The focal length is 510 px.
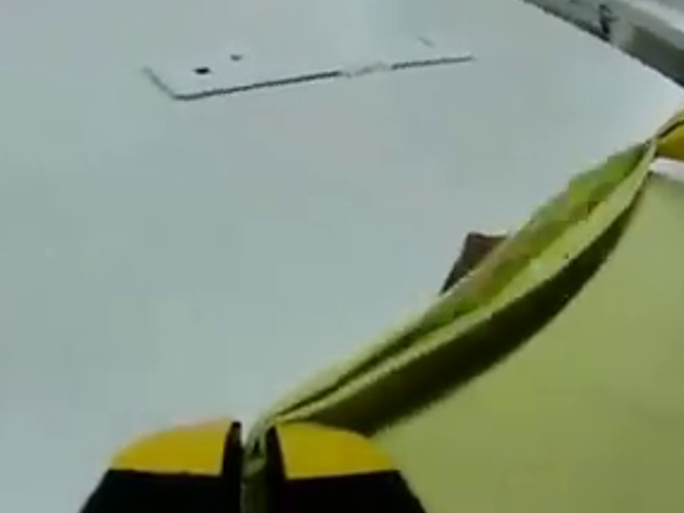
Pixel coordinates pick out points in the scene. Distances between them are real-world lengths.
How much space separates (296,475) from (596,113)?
1.448 ft

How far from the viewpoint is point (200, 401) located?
5.79 inches

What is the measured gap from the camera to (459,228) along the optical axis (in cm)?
24.0

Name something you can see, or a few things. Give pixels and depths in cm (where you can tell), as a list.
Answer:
- yellow-green garment (608, 413)
- thin white template (308, 70): 34.1 cm

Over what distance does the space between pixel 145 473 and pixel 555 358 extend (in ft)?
0.457

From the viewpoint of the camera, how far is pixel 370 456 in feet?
0.326

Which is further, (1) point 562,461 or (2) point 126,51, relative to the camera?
(2) point 126,51

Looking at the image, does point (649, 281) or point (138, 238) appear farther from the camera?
point (649, 281)

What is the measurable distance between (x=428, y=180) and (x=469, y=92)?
153mm

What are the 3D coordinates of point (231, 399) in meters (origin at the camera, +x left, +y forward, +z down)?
(0.033, 0.151, 0.045)

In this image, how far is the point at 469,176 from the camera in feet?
0.915

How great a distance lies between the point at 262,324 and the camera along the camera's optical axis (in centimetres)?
17.5

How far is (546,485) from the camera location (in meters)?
0.131

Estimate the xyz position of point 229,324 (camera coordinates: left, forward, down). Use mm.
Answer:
(38, 172, 24)

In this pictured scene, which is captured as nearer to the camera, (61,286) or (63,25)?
(61,286)

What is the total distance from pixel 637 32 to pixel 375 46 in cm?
217.4

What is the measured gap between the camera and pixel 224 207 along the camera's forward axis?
8.52 inches

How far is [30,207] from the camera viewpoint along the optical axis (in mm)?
189
